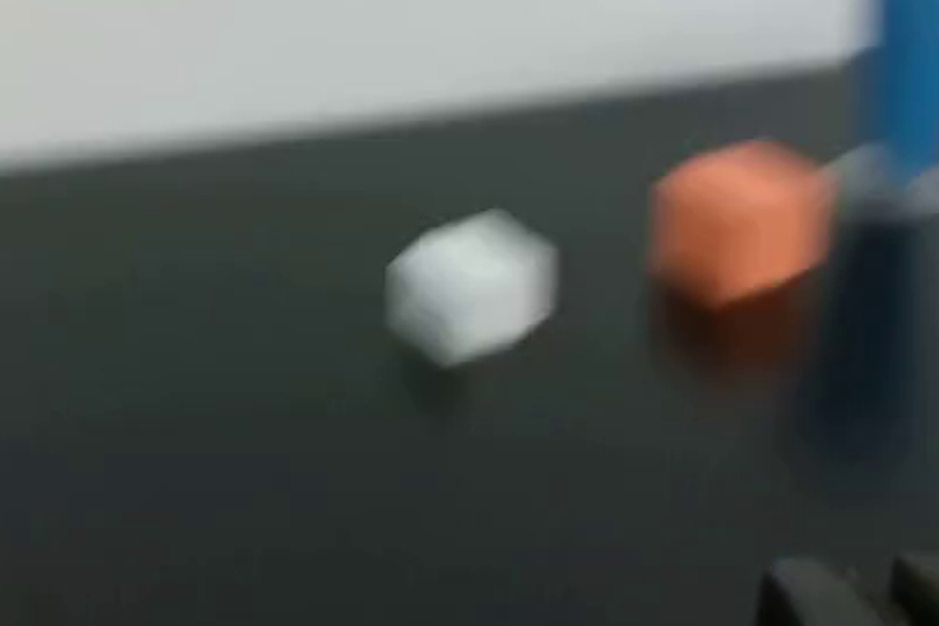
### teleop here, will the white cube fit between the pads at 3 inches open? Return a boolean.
true

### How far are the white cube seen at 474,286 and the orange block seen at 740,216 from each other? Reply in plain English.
I'd say 3.9 inches.

